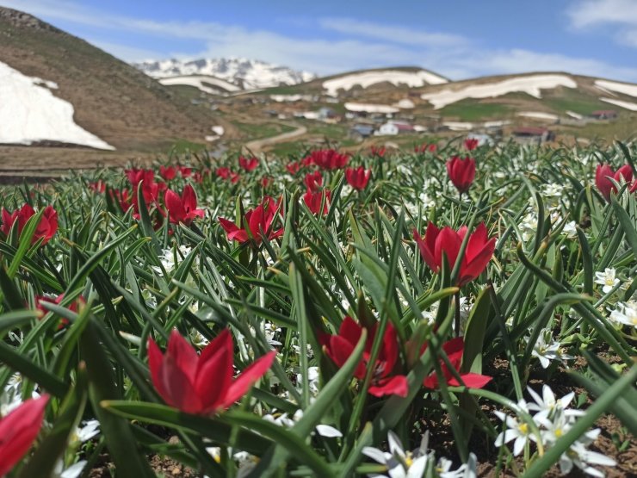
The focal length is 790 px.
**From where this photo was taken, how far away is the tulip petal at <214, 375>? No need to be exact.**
45 centimeters

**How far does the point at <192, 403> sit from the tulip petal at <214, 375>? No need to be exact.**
2 centimeters

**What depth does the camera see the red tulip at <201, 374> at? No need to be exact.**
45 centimeters

